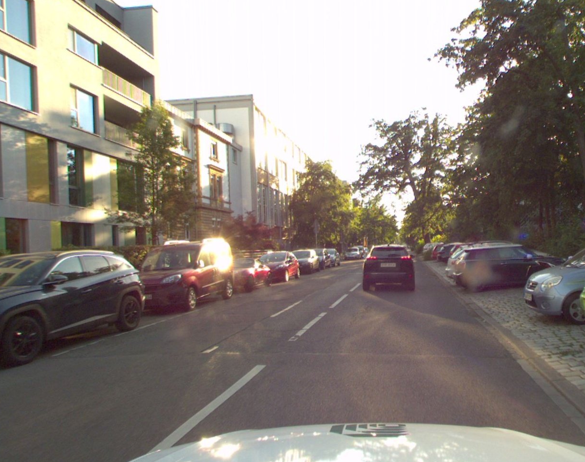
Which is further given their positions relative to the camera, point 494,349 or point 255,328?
point 255,328

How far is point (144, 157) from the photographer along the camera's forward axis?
25894 millimetres

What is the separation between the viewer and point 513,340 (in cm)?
674

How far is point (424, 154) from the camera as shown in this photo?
63326 mm

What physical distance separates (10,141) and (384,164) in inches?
1797

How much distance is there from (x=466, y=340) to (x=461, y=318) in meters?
2.38

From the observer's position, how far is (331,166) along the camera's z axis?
62.0 metres

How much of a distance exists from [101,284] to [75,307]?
79 cm

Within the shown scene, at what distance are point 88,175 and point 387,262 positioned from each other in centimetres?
1767

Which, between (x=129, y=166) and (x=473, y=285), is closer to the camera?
(x=473, y=285)

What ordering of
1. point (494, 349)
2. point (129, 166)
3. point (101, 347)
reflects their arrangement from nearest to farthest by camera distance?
point (494, 349), point (101, 347), point (129, 166)

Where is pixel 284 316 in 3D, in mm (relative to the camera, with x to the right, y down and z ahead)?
(-115, 1825, 10012)

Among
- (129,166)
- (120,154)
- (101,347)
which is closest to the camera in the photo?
(101,347)

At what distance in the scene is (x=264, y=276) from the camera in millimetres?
18828

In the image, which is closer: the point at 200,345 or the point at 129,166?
the point at 200,345

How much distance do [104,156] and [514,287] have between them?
2228cm

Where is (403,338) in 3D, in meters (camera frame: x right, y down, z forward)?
(1.80, 1.70, 7.19)

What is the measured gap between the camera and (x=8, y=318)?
7.01 metres

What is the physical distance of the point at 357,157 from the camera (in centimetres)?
6212

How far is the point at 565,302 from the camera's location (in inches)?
291

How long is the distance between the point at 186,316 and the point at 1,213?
506 inches

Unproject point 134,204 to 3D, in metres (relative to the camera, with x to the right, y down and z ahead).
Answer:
(-7.98, -1.33, 25.75)

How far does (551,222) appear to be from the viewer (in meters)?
23.3
